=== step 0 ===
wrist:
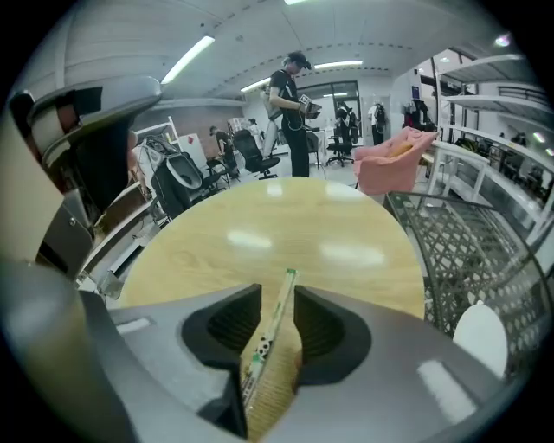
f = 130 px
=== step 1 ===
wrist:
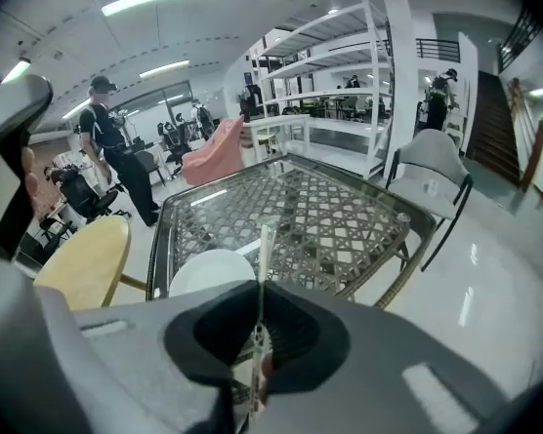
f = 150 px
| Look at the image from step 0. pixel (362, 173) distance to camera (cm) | 101.3 |
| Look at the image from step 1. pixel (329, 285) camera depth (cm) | 22.8 |
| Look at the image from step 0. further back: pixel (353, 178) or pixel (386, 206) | pixel (353, 178) |
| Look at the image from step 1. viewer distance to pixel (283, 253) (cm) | 29.3 |
